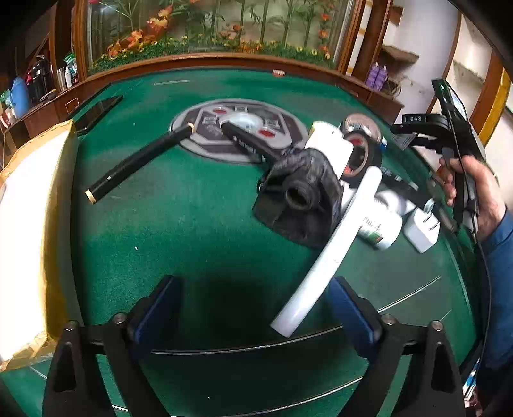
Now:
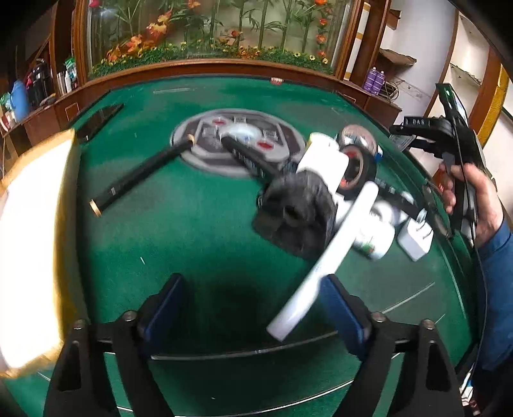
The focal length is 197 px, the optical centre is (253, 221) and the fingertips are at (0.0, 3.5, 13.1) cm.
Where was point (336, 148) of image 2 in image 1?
[340, 135]
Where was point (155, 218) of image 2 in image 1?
[155, 205]
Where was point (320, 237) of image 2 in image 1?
[325, 222]
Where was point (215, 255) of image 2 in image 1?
[215, 245]
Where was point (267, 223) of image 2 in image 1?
[269, 208]
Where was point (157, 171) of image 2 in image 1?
[156, 159]
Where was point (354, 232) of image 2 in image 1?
[360, 219]
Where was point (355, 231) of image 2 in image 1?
[361, 219]
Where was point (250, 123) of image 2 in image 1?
[251, 112]
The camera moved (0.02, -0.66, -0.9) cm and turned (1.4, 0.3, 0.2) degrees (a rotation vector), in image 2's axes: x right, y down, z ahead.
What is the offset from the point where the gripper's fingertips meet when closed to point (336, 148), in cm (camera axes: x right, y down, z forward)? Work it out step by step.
Same point in image 1: (340, 135)
Lens distortion: too large to triangulate
Depth: about 21.7 cm
Right of the camera: about 10.3 cm
Down from the camera: about -9.1 cm
Offset = (right, down, depth) - fingertips = (10.3, -9.1, 21.7) - (0.0, 3.5, 13.1) = (10.3, -12.6, 8.6) cm
Between the fingers? no
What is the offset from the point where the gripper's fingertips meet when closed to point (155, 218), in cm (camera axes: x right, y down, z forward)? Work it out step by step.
Same point in image 1: (155, 205)
Lens distortion: small
With the camera's turn undone = (155, 205) rotated by (-1.4, -0.3, -0.2) degrees = (154, 210)
Parallax in y = 210 - 218 = -8 px, too small to triangulate
Depth: about 16.0 cm
Right of the camera: about -8.7 cm
Down from the camera: about -0.2 cm
Offset = (right, down, depth) - fingertips = (-8.7, -0.2, 16.0) - (0.0, 3.5, 13.1) = (-8.7, -3.7, 2.9) cm
Between the fingers? no
